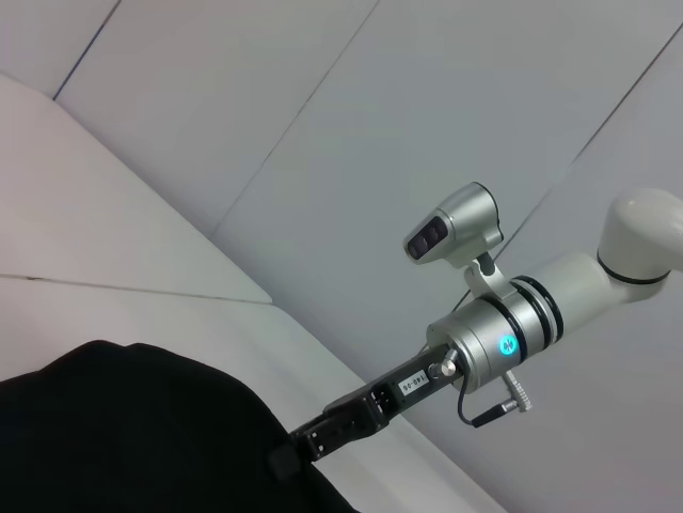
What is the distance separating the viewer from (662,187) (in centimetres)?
83.2

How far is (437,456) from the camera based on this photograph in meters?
0.827

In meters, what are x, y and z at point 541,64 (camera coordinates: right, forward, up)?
(0.279, 0.881, 0.263)

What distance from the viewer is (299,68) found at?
0.992 metres

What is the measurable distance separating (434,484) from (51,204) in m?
0.518

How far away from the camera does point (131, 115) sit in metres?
1.085

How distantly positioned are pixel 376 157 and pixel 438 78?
14.0 cm

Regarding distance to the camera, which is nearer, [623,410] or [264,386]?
[264,386]

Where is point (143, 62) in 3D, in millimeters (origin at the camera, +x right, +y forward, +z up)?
(-313, 1078, 326)

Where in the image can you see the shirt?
(128, 428)

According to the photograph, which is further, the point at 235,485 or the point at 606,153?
the point at 606,153

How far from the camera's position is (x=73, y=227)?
2.255 ft

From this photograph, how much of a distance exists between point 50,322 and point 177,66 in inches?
26.62

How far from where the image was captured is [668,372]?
2.674 feet

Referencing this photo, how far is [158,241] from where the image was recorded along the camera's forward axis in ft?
2.747

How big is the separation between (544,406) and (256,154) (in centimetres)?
55.6

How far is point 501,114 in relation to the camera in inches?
35.31

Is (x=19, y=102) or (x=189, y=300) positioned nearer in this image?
(x=189, y=300)
